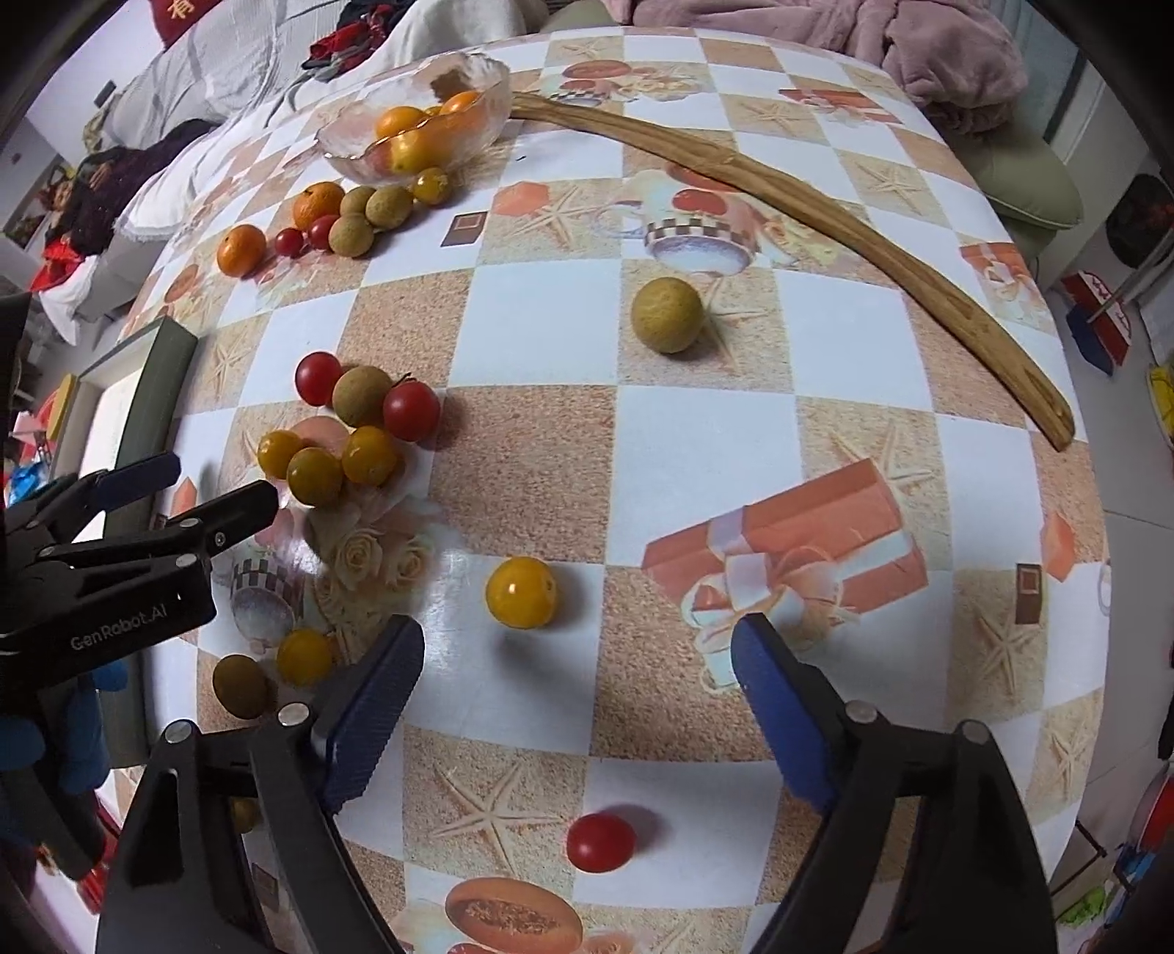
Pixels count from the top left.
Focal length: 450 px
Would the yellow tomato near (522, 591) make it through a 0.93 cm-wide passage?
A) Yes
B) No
B
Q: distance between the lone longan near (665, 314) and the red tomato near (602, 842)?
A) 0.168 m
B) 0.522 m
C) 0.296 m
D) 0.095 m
A
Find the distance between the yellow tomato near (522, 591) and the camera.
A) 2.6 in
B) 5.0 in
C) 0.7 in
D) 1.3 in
B
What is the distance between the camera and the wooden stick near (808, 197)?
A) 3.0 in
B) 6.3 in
B
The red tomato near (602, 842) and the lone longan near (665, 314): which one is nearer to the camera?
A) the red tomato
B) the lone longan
A
